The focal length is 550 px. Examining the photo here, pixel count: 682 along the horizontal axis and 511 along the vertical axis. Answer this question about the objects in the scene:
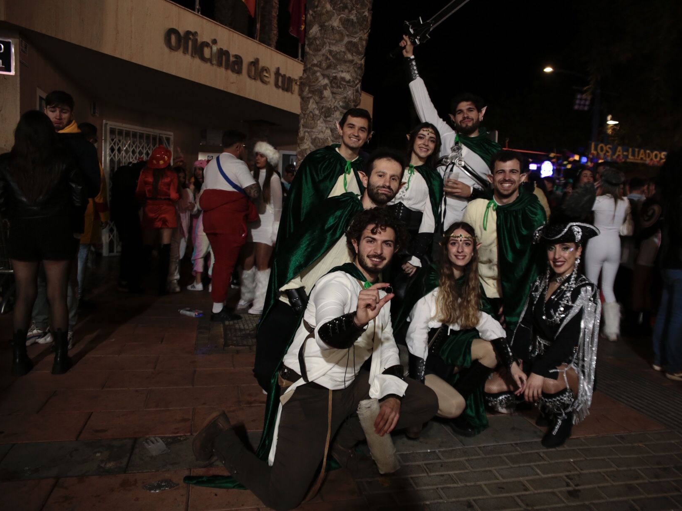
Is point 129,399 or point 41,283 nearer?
point 129,399

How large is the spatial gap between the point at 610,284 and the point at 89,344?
533 cm

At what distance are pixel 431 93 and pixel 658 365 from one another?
2664cm

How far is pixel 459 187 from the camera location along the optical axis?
4.46 metres

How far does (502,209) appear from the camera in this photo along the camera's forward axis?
406 centimetres

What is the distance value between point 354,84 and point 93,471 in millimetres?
3767

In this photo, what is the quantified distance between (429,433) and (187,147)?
1135 centimetres

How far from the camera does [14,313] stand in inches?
161

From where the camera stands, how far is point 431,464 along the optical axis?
3138 mm

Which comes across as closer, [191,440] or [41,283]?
[191,440]

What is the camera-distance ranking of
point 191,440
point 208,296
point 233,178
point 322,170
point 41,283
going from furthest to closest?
1. point 208,296
2. point 233,178
3. point 41,283
4. point 322,170
5. point 191,440

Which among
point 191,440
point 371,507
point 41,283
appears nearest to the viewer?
point 371,507

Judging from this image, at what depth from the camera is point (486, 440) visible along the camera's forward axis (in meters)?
3.49

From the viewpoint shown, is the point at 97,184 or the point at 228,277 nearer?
the point at 97,184

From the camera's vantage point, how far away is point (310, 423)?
2.75 metres

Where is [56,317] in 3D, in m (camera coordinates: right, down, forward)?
(-2.14, 0.46, 4.16)

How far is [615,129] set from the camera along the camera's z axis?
16738mm

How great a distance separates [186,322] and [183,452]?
2923mm

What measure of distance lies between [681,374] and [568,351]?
2353 millimetres

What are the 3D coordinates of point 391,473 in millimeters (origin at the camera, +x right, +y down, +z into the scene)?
(278, 1199, 2998)

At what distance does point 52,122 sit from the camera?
14.9 ft

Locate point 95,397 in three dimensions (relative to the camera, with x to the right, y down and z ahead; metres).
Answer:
(-1.68, 0.97, 3.78)

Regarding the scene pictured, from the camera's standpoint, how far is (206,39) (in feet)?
31.0
